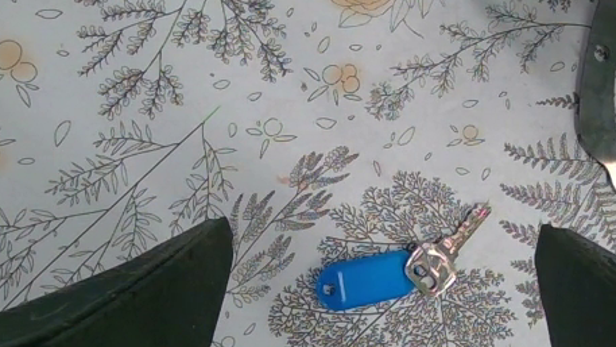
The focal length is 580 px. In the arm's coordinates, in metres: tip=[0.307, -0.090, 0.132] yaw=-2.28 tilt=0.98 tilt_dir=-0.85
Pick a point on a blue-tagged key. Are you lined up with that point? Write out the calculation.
Blue-tagged key: pixel (368, 280)
Where the gripper would land if it went straight down: (329, 232)
Offset right in the picture: about 0.017 m
Offset up in the picture: about -0.022 m
Picture right, in the arm's axes = (cos(yaw), sin(yaw)) = (cos(-2.28), sin(-2.28)) = (-0.651, -0.759)
Picture up, in the arm's axes = (-sin(yaw), cos(yaw)) = (0.759, -0.651)
Move = offset right * picture right + offset up * picture up = 0.017 * (-0.651, -0.759) + (-0.022) * (0.759, -0.651) = (-0.028, 0.001) m
New position = tip + move = (0.307, -0.090) + (-0.028, 0.001) = (0.279, -0.089) m
Length of the move = sqrt((-0.028)^2 + 0.001^2) = 0.028 m
Lined up (within 0.02 m)? 0.028 >= 0.02, so no
